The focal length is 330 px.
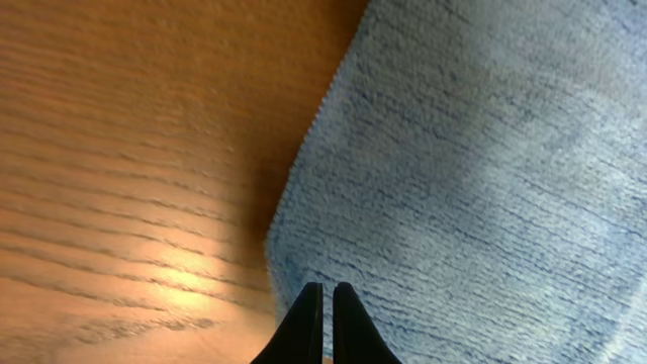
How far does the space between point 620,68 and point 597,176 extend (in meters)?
0.045

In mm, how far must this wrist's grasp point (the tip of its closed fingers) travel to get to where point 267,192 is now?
45

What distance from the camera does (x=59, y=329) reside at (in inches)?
4.64

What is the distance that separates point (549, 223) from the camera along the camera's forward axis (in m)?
0.139

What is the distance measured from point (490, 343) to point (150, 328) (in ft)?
0.457

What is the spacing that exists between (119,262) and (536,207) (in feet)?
0.542

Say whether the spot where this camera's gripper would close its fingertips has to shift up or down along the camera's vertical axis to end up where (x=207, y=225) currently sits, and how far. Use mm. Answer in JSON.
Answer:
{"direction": "up", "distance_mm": 18}

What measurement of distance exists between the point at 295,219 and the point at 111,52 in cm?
8.6

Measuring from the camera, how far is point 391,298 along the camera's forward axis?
0.132m

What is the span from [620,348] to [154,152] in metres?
0.215

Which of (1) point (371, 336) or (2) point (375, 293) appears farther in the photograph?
(2) point (375, 293)

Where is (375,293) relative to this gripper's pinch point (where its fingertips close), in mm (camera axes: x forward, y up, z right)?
(35, -10, 21)

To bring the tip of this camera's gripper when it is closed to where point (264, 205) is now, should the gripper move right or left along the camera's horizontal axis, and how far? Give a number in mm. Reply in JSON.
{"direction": "left", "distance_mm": 22}

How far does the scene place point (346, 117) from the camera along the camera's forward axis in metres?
0.123

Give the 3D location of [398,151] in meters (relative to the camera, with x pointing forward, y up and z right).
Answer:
(0.126, 0.012, 0.028)

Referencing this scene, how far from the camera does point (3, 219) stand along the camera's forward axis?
112 mm

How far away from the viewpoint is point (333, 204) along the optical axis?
4.94 inches

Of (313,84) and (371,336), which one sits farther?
(313,84)

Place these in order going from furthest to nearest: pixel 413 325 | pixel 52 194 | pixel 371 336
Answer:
pixel 413 325 → pixel 52 194 → pixel 371 336

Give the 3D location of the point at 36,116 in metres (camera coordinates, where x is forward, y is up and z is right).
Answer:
(0.110, 0.022, -0.098)

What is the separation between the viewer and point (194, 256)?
0.121 metres

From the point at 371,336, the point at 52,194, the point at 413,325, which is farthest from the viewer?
the point at 413,325

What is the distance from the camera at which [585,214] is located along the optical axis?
0.459ft

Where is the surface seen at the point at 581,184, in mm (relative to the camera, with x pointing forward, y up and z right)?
(138, -1, 109)

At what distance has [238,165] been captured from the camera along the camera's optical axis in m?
0.120

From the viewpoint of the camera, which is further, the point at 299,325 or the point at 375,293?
the point at 375,293
